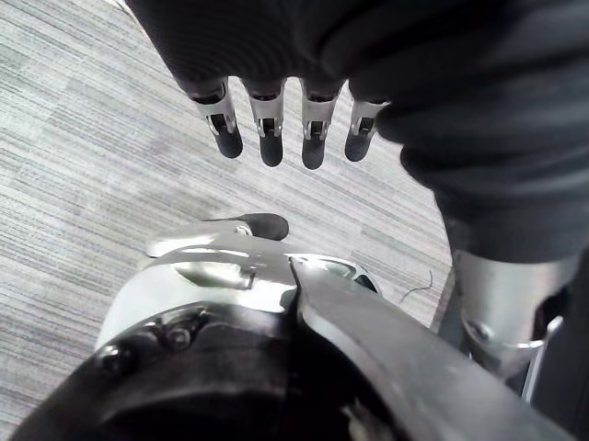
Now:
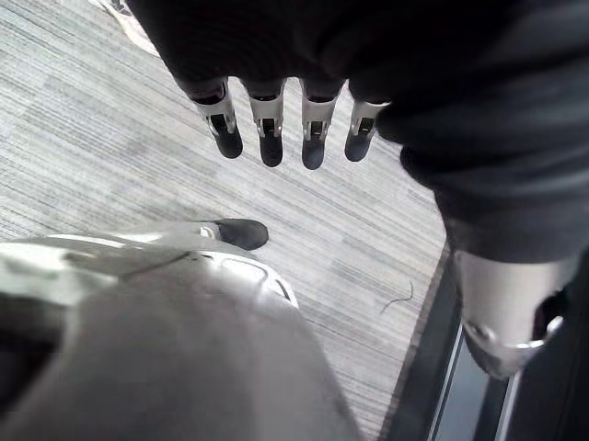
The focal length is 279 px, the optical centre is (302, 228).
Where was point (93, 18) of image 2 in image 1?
[109, 18]
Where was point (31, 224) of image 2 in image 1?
[64, 225]
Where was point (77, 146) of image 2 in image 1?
[103, 148]
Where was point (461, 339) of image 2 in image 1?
hidden
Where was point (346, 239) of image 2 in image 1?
[365, 230]
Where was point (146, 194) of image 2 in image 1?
[170, 192]
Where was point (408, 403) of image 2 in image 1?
hidden
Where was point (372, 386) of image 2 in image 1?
hidden
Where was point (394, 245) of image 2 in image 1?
[413, 235]
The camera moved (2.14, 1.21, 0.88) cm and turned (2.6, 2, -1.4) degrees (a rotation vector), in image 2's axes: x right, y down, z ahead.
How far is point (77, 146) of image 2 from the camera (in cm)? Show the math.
In image 1: (103, 148)
Lens distortion: small
Corrected for the turn = (103, 148) rotated by (-2.6, -2, 1.4) degrees = (92, 155)
Parallax in x = 92 − 77 = 15 px
Pixels from centre = 92 − 302 = -210 px
Depth = (focal length × move right − pixels from centre × move ahead) ÷ parallax = (279 × 2.14 − (-210) × 0.88) ÷ 15 = (597.06 − (-184.8)) ÷ 15 = 781.86 ÷ 15 = 52.1 cm
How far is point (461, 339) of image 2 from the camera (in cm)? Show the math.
In image 1: hidden, so can't triangulate
Depth by eye ≈ 54.8 cm
